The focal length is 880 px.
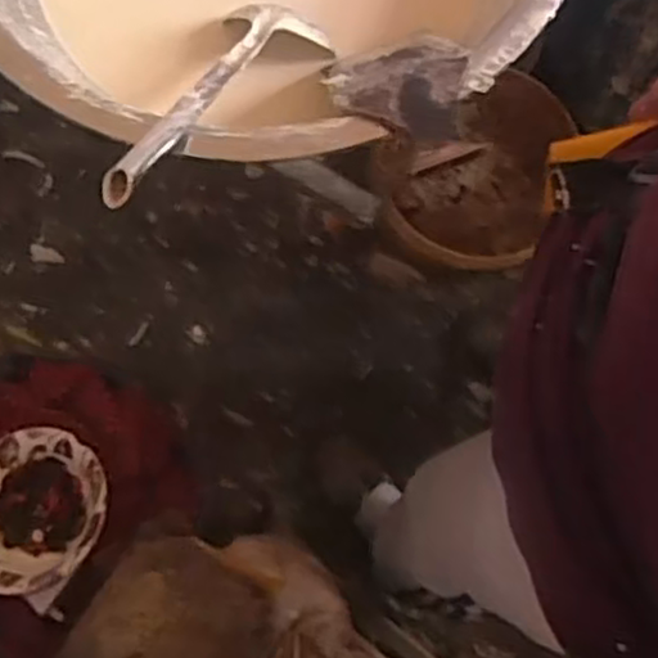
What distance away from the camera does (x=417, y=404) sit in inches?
51.16

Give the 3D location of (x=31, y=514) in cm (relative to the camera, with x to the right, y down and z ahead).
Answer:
(-28.4, 17.0, 87.8)

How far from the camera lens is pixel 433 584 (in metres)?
0.851

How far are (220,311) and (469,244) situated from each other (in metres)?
0.374

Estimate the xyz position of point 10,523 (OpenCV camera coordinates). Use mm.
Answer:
(-303, 178, 877)

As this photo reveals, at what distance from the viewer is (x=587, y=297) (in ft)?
1.382

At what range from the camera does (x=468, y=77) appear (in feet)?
2.080

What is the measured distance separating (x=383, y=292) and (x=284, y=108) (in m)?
0.570

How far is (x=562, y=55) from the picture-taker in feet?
3.375

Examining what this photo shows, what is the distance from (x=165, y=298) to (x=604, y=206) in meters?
0.951

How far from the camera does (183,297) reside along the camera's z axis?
51.32 inches

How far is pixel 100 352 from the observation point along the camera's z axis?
1295mm

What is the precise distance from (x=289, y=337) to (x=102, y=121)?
708mm

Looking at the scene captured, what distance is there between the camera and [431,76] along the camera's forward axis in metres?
0.632

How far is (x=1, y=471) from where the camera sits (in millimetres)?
872

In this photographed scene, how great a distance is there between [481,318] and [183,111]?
77.2cm

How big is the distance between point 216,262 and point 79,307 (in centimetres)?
21.2

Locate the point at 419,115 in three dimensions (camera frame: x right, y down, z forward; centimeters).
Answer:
(6.5, -15.5, 61.9)
